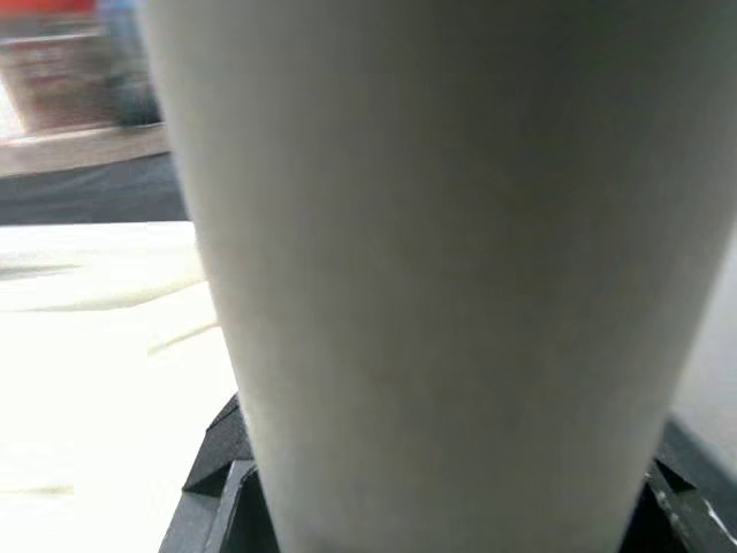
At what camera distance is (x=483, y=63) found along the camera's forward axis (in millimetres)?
36

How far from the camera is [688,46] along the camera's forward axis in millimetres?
37

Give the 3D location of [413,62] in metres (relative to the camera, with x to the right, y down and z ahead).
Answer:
(0.003, -0.016, 0.036)

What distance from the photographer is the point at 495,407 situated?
0.050 metres

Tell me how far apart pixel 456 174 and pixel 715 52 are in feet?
0.075

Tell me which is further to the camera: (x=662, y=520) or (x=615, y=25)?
(x=662, y=520)

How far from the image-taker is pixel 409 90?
0.037m

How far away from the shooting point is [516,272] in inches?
1.65

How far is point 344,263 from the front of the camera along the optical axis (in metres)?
0.043

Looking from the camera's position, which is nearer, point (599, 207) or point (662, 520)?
point (599, 207)

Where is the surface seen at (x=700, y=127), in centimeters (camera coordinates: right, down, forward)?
(2.9, -1.2, 4.1)

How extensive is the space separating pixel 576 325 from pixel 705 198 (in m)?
0.017

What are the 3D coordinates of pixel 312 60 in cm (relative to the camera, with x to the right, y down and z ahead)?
(-0.4, -1.7, 3.7)

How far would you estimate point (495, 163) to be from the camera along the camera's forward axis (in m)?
0.039

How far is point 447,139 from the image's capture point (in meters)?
0.038

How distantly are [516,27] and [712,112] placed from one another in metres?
0.020

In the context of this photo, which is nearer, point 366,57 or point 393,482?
point 366,57

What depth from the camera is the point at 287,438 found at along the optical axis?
0.192 ft

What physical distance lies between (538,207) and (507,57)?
0.012 m

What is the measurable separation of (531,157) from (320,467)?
1.72 inches

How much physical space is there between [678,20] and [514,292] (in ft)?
0.080
